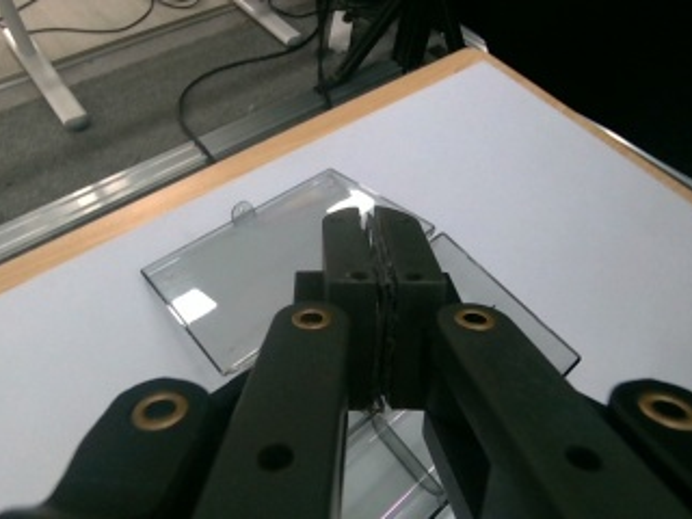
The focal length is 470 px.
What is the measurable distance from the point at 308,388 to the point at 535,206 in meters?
0.420

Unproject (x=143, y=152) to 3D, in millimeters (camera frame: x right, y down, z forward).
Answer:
(-564, -299, 1292)

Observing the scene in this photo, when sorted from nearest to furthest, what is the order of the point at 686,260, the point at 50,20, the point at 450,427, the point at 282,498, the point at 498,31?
the point at 282,498, the point at 450,427, the point at 686,260, the point at 498,31, the point at 50,20

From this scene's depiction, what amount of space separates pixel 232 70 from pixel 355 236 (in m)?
1.622

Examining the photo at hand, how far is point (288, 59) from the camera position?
163.2 cm

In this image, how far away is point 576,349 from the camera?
0.355 meters

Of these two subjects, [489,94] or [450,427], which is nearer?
[450,427]

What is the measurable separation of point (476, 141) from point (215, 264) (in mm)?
293

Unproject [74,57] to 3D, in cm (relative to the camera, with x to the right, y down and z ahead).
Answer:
(-87.9, -65.5, 148.8)

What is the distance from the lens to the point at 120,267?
0.346 m

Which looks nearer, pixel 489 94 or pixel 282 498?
pixel 282 498

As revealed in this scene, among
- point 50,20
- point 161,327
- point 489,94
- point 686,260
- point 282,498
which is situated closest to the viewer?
point 282,498

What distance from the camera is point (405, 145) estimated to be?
0.465m

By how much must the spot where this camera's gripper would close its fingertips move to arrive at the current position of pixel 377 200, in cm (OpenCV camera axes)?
(2.3, -4.4, 27.9)

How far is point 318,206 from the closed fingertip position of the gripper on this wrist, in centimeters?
29.2

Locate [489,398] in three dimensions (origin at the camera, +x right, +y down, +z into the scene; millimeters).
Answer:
(18, 18, 61)

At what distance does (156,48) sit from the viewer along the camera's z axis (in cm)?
156.9

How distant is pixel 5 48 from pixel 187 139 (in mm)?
720

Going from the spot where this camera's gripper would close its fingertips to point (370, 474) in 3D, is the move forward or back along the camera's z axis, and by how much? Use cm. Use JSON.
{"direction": "forward", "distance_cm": 17.6}

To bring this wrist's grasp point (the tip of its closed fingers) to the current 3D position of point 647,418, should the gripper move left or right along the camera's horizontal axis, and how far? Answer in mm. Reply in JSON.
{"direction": "right", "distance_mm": 36}

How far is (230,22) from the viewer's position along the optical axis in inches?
67.40

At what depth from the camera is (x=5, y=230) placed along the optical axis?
1.095 meters

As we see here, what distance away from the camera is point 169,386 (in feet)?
0.210

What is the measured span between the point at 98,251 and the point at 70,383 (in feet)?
0.338

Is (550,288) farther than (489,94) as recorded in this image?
No

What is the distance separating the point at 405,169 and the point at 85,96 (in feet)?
4.372

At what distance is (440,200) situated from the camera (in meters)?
0.427
